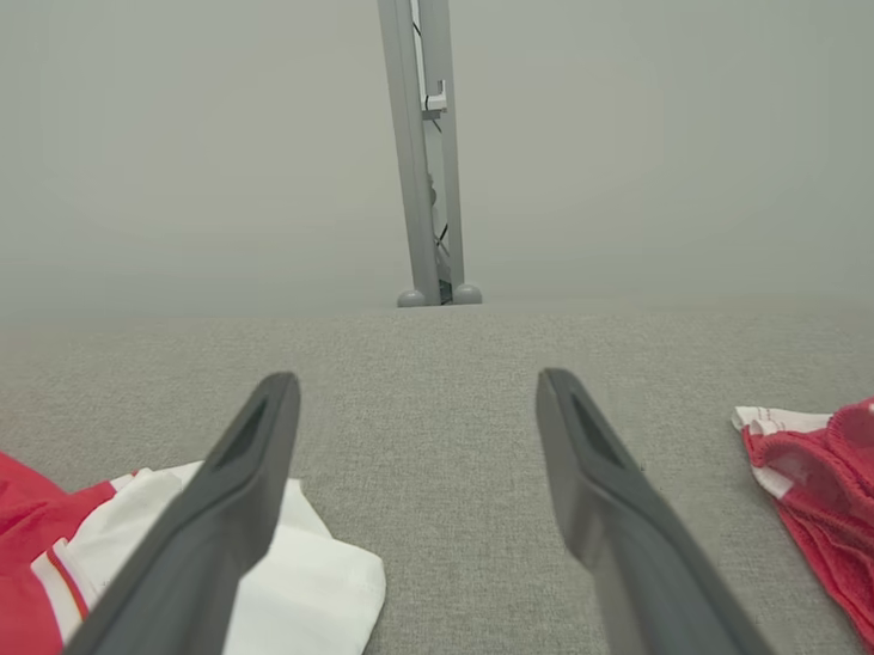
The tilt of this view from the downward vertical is 61°.
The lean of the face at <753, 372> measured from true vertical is 90°.
